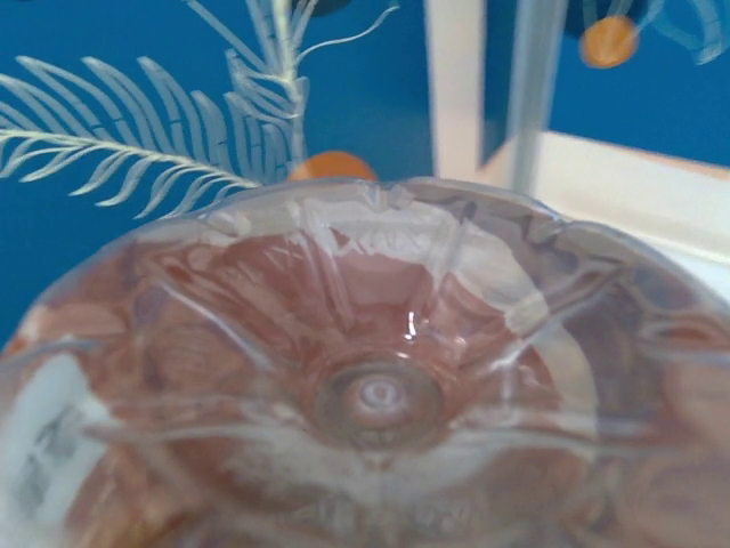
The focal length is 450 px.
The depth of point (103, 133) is 22cm.
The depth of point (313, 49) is 31cm.
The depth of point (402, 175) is 46cm.
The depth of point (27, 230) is 21cm.
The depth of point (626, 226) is 69cm.
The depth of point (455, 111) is 51cm.
